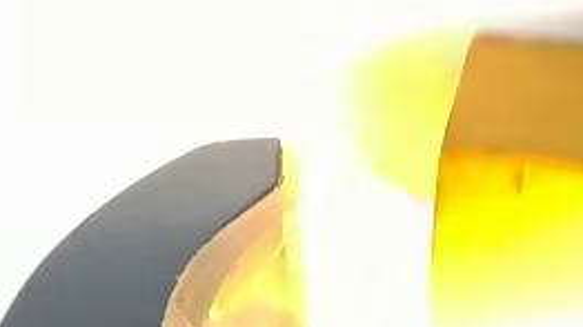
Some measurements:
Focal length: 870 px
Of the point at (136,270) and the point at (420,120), the point at (136,270) is higher.
